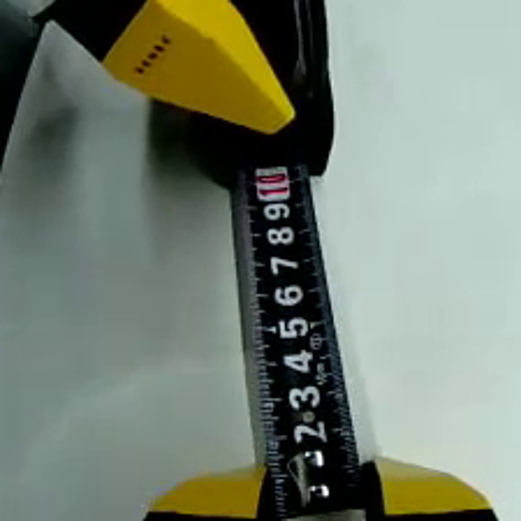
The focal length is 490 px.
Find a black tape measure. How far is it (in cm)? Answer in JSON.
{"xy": [295, 362], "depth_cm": 12.8}
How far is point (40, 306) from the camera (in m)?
0.156
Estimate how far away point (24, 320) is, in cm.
15.3
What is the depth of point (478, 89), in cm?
18.9
